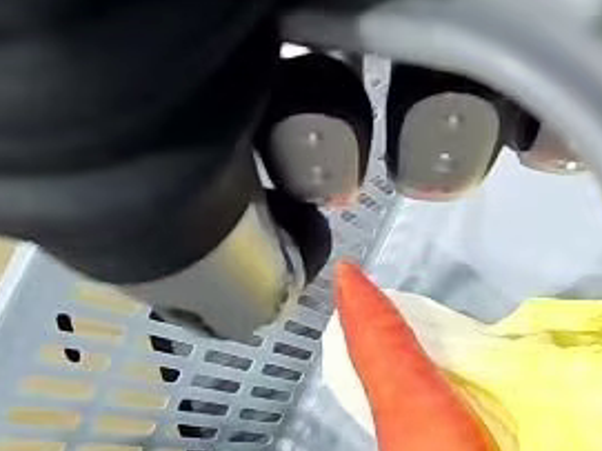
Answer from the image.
Q: How far away from the viewer does the spot at pixel (x=303, y=274) sit, in centimetres? Format: JSON
A: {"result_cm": 11.8}
Q: What's the depth of the spot at pixel (x=105, y=307) in this frame, in centimetres? Format: JSON
A: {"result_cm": 29.8}
Q: How far is it from the spot at pixel (x=94, y=234) over to the spot at pixel (x=303, y=274), in centimetres? Format: JSON
A: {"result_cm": 5.1}
Q: Compute the depth of the spot at pixel (x=360, y=165) in camera coordinates. [centimetres] Format: JSON
A: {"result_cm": 9.8}
Q: in the picture how much farther away the spot at pixel (x=267, y=349) is than the spot at pixel (x=98, y=136)
[centimetres] Format: JSON
A: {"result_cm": 33.6}
Q: Check which of the spot at pixel (x=94, y=234) and the spot at pixel (x=261, y=449) is farther from the camera. Format: JSON
A: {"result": "spot at pixel (x=261, y=449)"}
Q: Using depth, how far is the spot at pixel (x=105, y=307) from the spot at pixel (x=267, y=349), in centimetres? Format: JSON
A: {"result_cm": 12.5}
